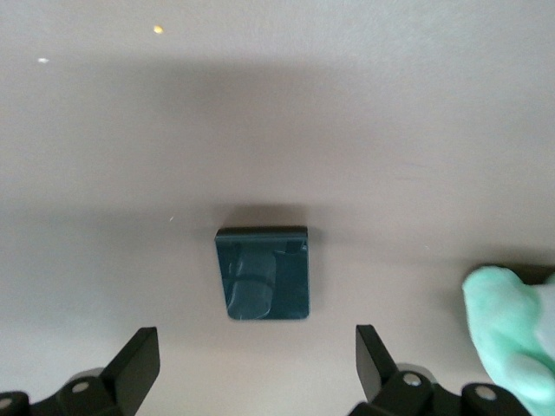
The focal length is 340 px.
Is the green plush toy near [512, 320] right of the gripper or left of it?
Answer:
Right.
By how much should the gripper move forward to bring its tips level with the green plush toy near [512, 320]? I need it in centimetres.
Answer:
Roughly 5.0 centimetres.
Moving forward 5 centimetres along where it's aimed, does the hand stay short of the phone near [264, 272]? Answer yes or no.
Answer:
Yes.
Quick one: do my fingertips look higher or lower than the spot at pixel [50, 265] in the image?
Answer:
Lower.
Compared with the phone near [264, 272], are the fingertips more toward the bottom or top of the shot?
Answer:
Bottom.
